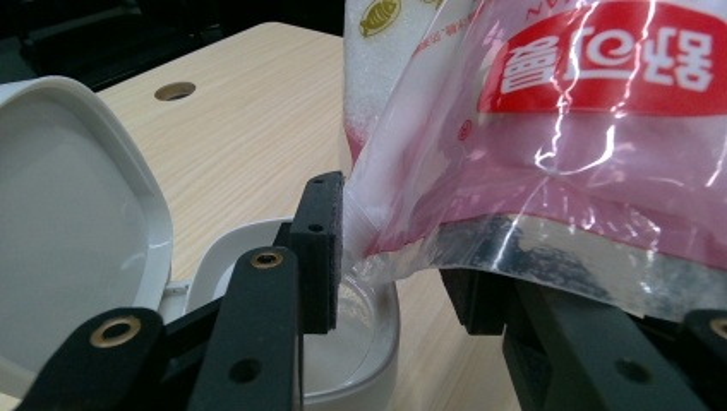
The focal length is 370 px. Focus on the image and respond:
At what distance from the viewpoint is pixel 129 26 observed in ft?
4.003

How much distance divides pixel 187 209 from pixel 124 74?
962 mm

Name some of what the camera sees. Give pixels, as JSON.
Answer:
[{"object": "small white container", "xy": [369, 341]}]

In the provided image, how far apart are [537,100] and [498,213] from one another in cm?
2.3

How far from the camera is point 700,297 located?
6.3 cm

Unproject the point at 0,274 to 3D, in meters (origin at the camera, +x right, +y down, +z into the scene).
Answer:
(-0.082, 0.016, 0.084)

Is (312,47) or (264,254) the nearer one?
(264,254)

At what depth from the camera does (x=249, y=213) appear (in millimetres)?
306

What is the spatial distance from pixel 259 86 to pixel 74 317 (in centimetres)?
41.1

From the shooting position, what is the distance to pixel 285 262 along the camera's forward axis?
0.250 ft

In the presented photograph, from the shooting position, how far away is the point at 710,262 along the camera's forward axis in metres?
0.063

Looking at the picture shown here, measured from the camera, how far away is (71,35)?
1.156m

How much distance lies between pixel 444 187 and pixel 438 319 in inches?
6.79

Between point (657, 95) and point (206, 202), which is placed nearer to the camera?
point (657, 95)

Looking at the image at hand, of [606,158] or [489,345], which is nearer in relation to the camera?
[606,158]

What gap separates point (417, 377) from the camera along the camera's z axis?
21.0cm

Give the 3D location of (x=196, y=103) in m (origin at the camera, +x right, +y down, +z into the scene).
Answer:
(-0.196, -0.120, 0.435)

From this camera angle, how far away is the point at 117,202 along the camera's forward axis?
5.09 inches
